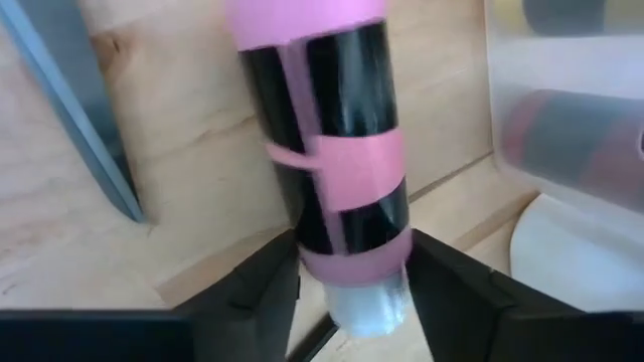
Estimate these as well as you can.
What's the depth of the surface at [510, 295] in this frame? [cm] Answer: About 6.3 cm.
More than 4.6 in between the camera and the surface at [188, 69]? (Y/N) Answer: N.
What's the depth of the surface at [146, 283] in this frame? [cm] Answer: About 9.6 cm.
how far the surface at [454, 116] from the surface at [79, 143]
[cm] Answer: About 12.0 cm.
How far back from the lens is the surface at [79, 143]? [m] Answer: About 0.077 m.
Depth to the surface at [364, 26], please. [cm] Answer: About 6.1 cm.
